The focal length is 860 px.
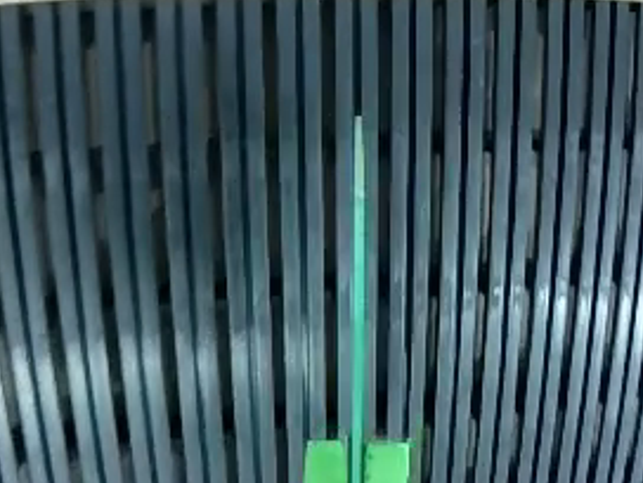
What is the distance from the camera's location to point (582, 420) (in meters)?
0.279

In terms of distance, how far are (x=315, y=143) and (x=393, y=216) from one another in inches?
1.25

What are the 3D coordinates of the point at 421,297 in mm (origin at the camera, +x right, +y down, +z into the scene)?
(30, 17, 251)

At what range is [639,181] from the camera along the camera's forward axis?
0.257m

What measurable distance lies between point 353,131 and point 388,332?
0.202ft

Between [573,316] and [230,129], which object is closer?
[230,129]

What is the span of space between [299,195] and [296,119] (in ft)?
0.071

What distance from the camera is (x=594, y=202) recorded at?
0.255 m

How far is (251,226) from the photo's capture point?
0.235 m

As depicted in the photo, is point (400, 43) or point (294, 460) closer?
point (400, 43)

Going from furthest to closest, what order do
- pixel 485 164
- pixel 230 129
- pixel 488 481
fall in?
pixel 488 481, pixel 485 164, pixel 230 129

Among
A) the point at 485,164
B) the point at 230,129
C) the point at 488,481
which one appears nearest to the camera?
the point at 230,129

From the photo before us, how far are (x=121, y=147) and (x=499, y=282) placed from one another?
120 millimetres

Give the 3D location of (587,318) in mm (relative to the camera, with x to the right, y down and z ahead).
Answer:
(87, 25, 265)

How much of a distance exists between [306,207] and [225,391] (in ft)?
0.200

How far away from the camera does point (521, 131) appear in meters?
0.245

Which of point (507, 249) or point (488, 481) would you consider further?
point (488, 481)

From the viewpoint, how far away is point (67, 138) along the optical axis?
21.9 cm

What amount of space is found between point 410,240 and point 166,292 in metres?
0.072

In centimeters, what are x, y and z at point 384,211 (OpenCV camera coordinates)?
(1.8, -0.9, 24.3)

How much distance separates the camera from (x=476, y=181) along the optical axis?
0.807 ft

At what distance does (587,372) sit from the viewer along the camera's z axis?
0.273 m

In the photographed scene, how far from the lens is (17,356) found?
230 mm
